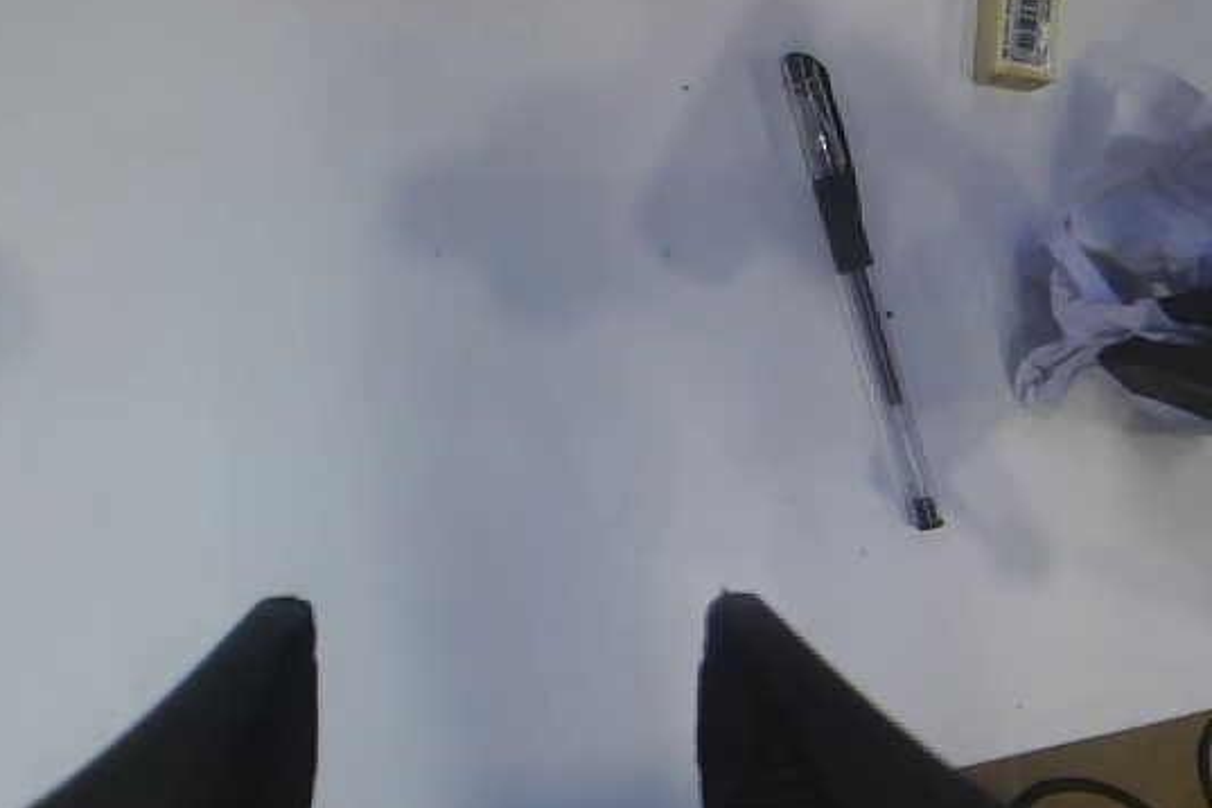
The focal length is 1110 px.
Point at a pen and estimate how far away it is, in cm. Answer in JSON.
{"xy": [856, 285], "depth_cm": 34.5}
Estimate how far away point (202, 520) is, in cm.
30.6
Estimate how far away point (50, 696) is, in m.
0.297
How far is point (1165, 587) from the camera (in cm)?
36.8
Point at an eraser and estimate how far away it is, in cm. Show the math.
Location: (1021, 30)
Opposite edges: (976, 29), (1059, 34)
Size in pixels = sqrt((1059 - 976)^2 + (34 - 29)^2) = 83 px
Physical size: about 2.5 cm
Depth = focal length * physical size / size in pixels = 1110 * 2.5 / 83 = 33.4 cm
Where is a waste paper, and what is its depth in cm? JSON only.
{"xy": [1122, 262], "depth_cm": 33.8}
